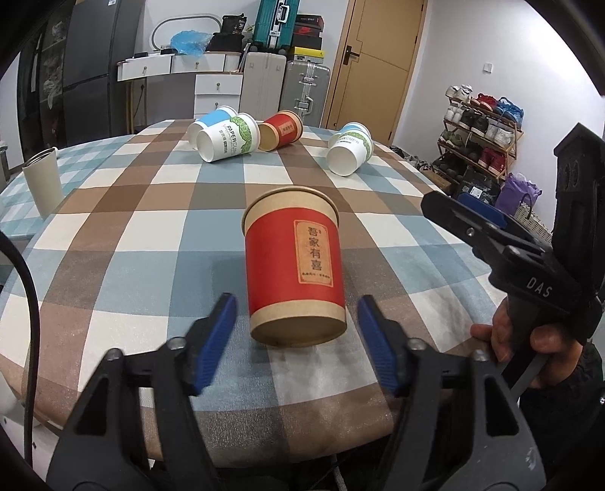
Would you say the red cup @ (295, 270) sits under 5 centimeters away from the camera? Return a boolean.
false
Would you say pixel (271, 85) sits under 300 centimeters away from the camera? Return a boolean.
true
Would you say pixel (309, 349) sits under 6 centimeters away from the camera? Return a boolean.
false
Would you say pixel (249, 55) sits under 300 centimeters away from the camera? Return a boolean.
true
Would you say pixel (304, 221) sits under 17 centimeters away from the camera? Return a boolean.
true
